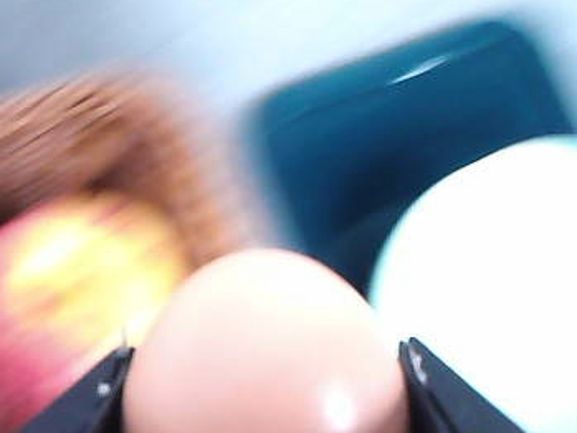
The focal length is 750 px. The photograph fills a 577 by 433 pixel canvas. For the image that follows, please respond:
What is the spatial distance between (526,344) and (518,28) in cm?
15.6

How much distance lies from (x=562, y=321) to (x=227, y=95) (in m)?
0.18

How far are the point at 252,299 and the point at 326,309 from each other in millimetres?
10

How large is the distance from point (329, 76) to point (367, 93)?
0.78 inches

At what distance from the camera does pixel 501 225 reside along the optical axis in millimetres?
327

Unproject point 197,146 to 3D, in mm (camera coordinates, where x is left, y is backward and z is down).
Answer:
(32, -262, -25)

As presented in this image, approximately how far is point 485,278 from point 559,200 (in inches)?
1.86

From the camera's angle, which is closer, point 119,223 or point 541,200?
point 119,223

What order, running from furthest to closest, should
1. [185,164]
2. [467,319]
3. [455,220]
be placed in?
[467,319] > [455,220] > [185,164]

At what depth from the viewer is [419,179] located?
348 mm

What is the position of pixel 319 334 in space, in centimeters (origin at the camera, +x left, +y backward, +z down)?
(-0.4, -10.2, 1.6)

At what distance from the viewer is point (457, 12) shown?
37.2cm

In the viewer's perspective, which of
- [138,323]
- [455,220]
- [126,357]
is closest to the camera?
[126,357]

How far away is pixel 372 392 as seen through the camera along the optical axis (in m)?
0.10

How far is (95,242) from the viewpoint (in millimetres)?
235

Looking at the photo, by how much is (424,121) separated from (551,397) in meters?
0.13

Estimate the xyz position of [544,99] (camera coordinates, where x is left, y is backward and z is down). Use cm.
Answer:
(-12.6, -37.1, -5.8)

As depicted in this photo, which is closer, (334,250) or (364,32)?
(334,250)

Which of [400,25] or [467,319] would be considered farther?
[400,25]

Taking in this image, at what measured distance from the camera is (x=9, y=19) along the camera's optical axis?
320mm

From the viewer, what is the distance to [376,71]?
351 mm

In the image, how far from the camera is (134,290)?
233 mm

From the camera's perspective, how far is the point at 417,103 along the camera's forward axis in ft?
1.16
